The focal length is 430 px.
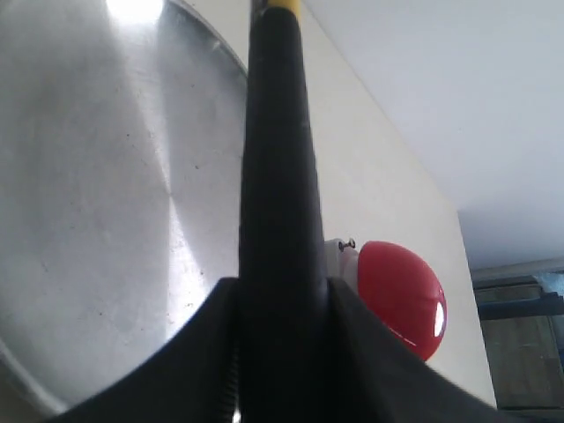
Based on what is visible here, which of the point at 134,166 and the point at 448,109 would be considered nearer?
the point at 134,166

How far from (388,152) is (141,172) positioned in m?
0.434

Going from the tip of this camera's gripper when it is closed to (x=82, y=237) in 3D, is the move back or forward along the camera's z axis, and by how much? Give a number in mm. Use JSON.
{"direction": "forward", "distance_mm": 41}

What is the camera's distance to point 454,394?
0.217ft

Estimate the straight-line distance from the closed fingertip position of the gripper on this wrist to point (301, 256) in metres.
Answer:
0.032

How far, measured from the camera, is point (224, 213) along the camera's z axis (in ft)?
0.764

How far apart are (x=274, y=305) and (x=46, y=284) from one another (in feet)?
0.306

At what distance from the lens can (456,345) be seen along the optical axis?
61.1 centimetres

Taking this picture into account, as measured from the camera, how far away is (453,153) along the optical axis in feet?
2.322

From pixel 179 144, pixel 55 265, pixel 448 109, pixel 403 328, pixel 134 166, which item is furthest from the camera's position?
pixel 448 109

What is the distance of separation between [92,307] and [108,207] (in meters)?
0.039

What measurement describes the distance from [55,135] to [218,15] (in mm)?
168

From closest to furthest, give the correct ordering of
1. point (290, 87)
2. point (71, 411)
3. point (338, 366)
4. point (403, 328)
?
1. point (71, 411)
2. point (338, 366)
3. point (290, 87)
4. point (403, 328)

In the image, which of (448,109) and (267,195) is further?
(448,109)

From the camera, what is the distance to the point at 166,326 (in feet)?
0.599

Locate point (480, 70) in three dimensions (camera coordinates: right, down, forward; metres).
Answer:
(0.239, -0.145, 0.523)

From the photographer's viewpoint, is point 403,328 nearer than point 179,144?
No

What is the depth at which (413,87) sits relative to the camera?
0.552 metres

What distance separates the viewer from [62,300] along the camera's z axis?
5.76 inches

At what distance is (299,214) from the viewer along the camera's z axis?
98mm

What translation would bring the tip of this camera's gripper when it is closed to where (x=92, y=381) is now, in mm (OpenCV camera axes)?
(-65, 32, 27)

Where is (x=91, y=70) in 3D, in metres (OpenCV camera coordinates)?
(-0.080, -0.051, 0.184)

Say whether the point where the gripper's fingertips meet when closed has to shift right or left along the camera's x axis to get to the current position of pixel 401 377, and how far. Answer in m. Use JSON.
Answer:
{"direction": "right", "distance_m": 0.018}

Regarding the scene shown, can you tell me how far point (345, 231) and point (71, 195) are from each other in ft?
0.856

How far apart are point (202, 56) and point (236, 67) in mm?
28

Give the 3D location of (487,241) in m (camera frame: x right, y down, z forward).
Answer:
(0.517, 0.125, 1.091)

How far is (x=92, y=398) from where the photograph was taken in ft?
0.208
